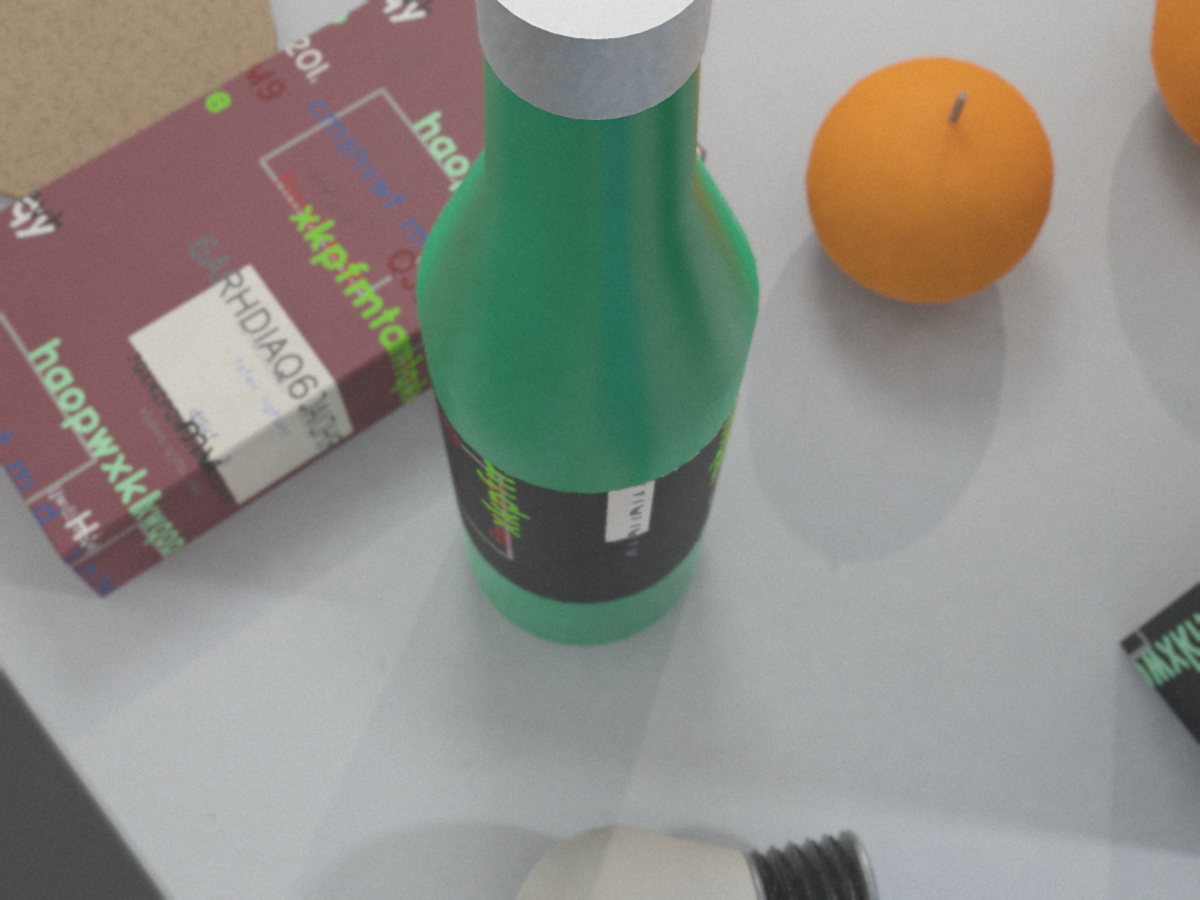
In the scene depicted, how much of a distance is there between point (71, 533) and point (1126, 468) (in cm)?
26.5

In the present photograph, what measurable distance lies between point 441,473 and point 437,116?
0.09 meters

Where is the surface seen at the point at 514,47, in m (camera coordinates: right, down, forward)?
(-0.010, -0.049, 0.191)

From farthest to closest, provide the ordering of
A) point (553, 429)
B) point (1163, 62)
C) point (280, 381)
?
point (1163, 62) → point (280, 381) → point (553, 429)

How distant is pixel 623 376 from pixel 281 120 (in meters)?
0.19

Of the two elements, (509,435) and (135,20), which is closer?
(509,435)

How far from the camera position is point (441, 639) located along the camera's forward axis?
0.39 m

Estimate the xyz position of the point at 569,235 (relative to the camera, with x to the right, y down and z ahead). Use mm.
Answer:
(-4, -31, 226)

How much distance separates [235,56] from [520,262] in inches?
9.68

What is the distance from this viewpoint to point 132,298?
387 mm

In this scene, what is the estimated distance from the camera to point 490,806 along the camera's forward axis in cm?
37.9

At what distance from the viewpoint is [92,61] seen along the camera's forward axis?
17.64 inches

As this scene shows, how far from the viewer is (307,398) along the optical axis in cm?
37.8

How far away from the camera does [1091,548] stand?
405mm

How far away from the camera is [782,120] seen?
44.9 cm

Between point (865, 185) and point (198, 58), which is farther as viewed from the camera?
point (198, 58)

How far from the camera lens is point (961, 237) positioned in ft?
1.26
